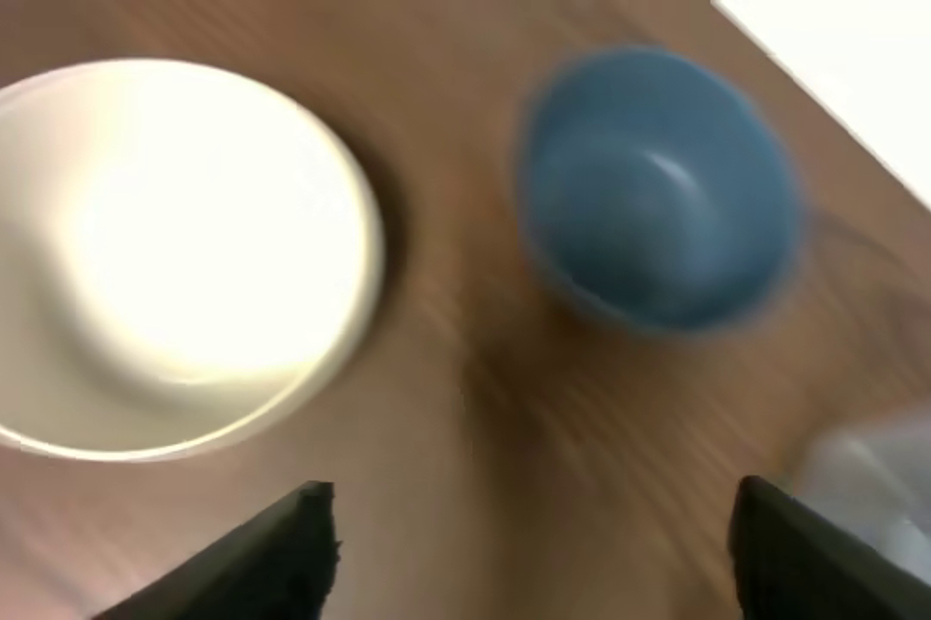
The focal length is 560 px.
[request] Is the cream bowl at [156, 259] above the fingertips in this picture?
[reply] Yes.
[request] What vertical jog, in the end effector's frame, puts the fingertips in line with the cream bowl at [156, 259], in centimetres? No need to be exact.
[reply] Down by 3 centimeters.
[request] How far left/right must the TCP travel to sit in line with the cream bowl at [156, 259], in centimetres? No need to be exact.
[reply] Left by 18 centimeters.
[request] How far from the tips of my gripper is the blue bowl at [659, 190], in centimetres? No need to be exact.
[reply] 31 centimeters.
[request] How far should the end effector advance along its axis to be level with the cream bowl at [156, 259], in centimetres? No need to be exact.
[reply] 19 centimeters.
